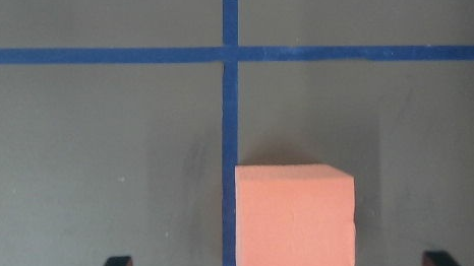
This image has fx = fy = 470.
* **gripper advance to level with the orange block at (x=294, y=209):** 0.078 meters.
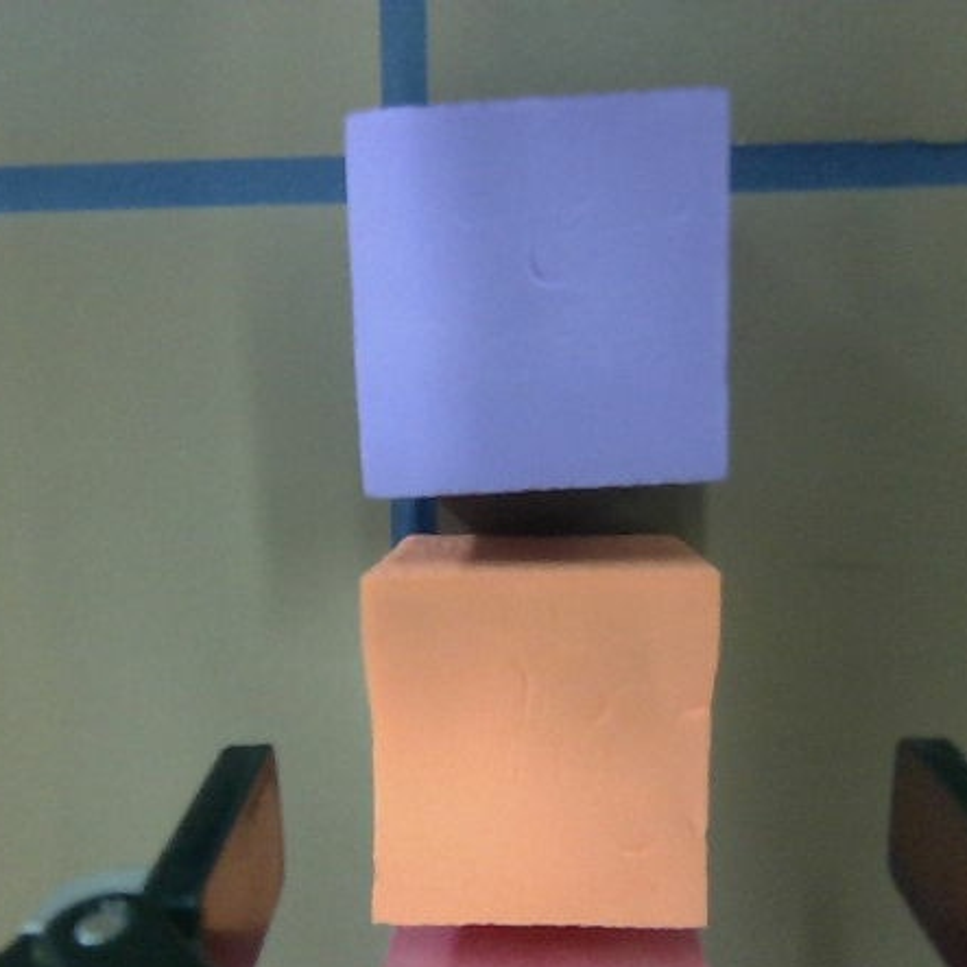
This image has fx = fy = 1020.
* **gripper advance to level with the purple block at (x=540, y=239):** 0.018 meters.
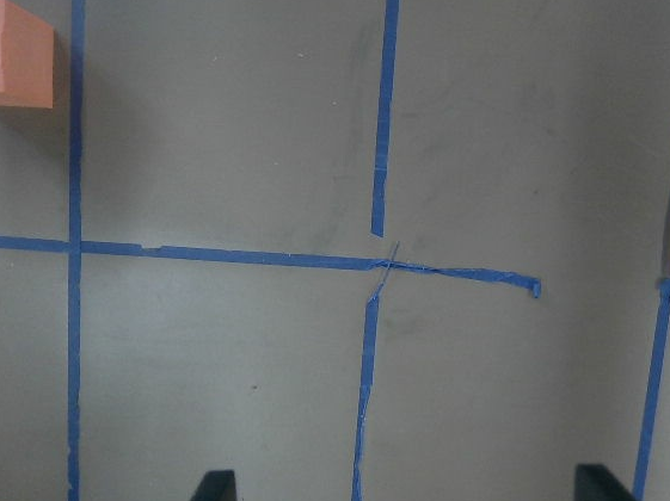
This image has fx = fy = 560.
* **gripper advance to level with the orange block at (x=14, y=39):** 0.244 meters.
